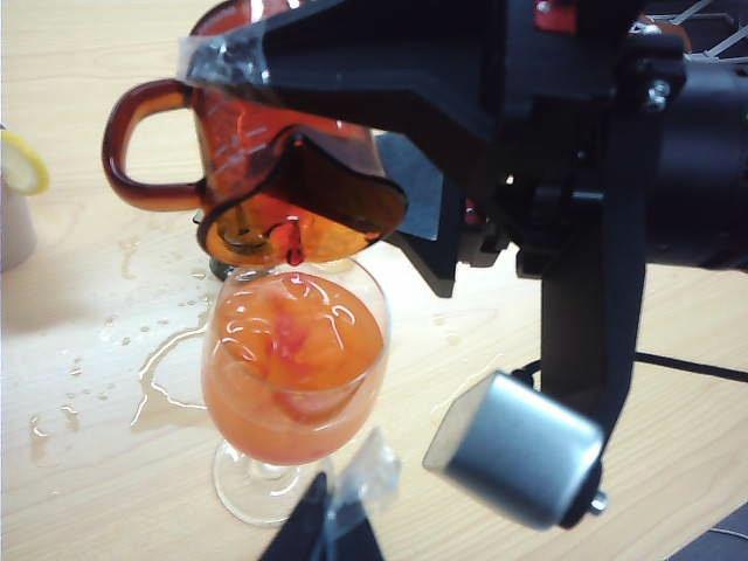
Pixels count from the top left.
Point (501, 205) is 11 in above the table.
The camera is 15 in above the table.
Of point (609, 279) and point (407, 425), point (407, 425) is lower.
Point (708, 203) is 11 in above the table.
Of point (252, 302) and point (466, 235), point (466, 235) is higher.
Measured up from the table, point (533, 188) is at 11 in.
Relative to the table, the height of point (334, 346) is 7 in.
